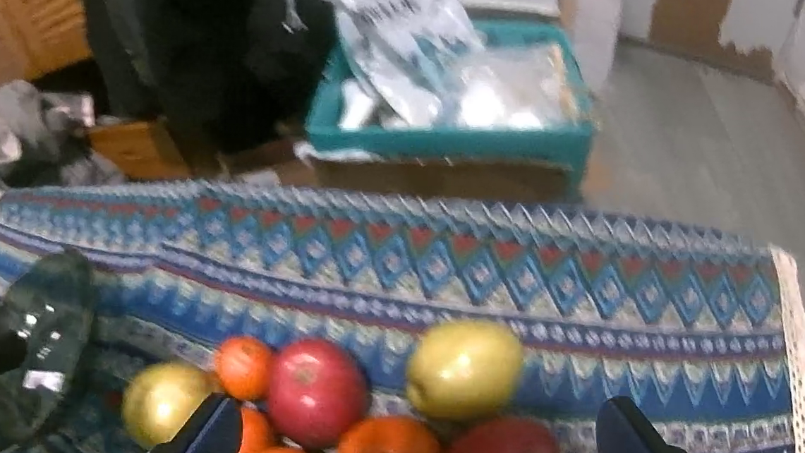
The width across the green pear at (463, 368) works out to 7.3 centimetres.
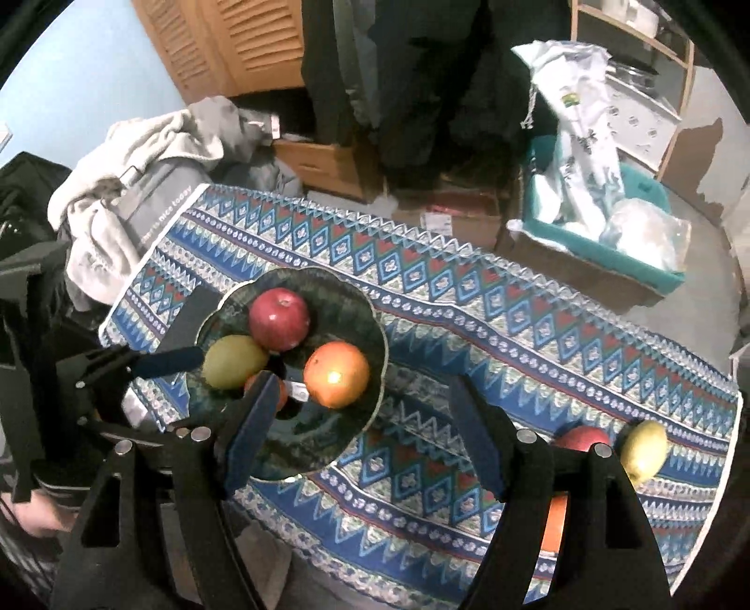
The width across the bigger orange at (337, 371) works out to 6.4 centimetres.
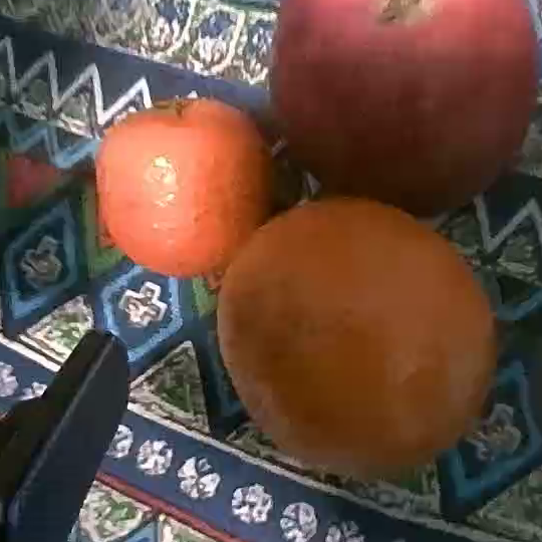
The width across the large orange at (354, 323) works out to 5.3 centimetres.
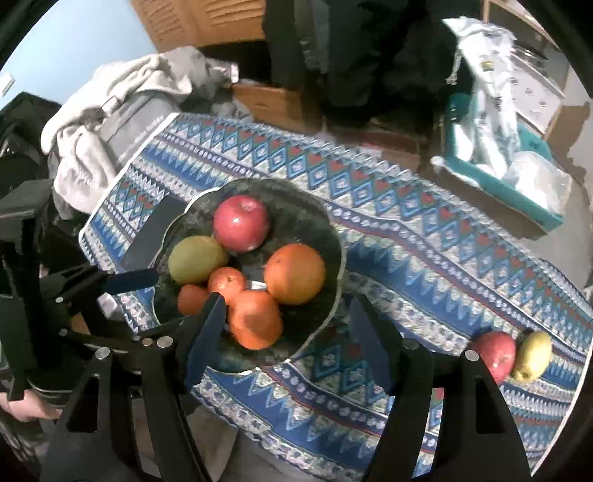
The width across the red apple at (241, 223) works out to 7.0 centimetres.
